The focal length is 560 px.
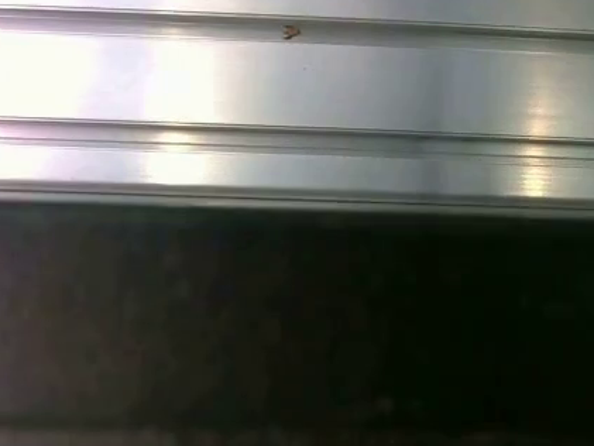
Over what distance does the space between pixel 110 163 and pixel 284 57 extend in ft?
0.232

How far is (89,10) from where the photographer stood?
0.205m

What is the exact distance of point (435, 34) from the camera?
0.648 feet

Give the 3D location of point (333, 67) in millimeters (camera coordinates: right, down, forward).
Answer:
(13, -56, 198)

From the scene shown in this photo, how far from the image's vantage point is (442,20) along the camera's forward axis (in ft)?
0.648

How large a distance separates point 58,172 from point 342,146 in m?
0.098

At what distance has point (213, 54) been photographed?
0.201 metres

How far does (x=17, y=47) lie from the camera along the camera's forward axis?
20.4 centimetres

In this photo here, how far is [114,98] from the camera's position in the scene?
203 mm

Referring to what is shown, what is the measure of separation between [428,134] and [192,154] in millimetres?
82

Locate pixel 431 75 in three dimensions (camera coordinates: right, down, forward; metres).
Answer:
(0.048, -0.053, 0.195)

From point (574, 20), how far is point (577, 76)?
0.070 feet

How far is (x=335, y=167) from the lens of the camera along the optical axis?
19.5cm

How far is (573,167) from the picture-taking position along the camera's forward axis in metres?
0.188

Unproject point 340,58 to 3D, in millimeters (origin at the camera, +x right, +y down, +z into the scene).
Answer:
(16, -59, 199)

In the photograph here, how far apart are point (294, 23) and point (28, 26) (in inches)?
3.71

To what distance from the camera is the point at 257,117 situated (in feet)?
0.651

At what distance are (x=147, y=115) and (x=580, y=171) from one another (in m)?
0.154
